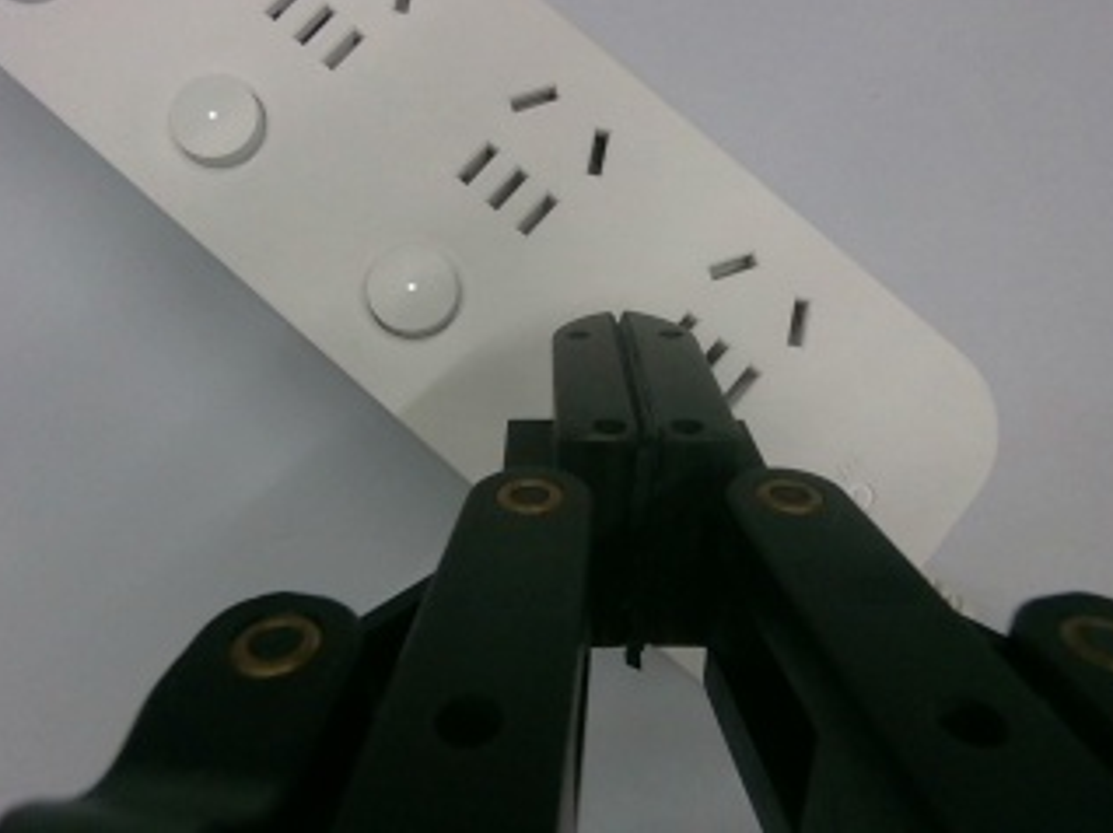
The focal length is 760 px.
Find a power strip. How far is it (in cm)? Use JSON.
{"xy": [400, 145], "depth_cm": 12.4}
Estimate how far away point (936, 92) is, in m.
0.159
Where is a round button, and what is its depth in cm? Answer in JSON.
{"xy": [215, 106], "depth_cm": 12.3}
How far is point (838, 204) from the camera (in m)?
0.156
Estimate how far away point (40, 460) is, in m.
0.147
